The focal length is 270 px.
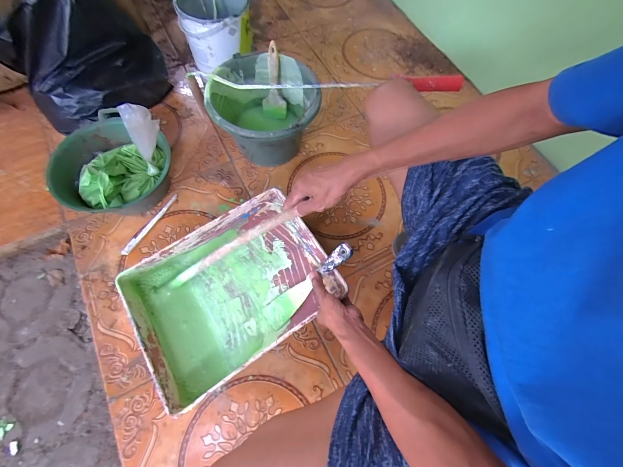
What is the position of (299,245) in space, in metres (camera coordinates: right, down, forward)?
(-0.024, 0.024, 0.548)

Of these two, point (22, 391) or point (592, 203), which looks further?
point (22, 391)

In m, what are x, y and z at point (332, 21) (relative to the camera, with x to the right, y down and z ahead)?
(0.076, -0.755, 0.962)

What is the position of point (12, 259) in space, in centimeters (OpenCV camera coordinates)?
(-67.6, 5.9, 61.2)

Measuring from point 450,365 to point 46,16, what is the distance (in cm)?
97.7

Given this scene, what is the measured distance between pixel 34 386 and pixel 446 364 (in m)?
0.744

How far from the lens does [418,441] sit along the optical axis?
259 millimetres

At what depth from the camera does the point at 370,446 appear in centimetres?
29.5

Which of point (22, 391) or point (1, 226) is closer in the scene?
point (22, 391)

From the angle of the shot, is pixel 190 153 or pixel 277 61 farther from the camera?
pixel 190 153

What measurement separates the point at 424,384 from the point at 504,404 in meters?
0.081

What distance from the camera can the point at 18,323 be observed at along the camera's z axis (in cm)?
57.1

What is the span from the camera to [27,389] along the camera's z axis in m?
0.526

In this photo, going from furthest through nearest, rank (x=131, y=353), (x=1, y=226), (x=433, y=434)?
(x=1, y=226) > (x=131, y=353) > (x=433, y=434)

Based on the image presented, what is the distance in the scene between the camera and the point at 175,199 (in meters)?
0.661

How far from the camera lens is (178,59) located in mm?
859

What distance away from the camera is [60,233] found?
632mm

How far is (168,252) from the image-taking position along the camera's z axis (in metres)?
0.537

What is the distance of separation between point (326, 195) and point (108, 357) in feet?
1.743

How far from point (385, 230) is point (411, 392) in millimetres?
415

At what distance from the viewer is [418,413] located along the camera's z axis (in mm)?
278

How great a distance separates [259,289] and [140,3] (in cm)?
112.1

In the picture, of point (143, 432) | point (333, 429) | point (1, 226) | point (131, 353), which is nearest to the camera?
point (333, 429)
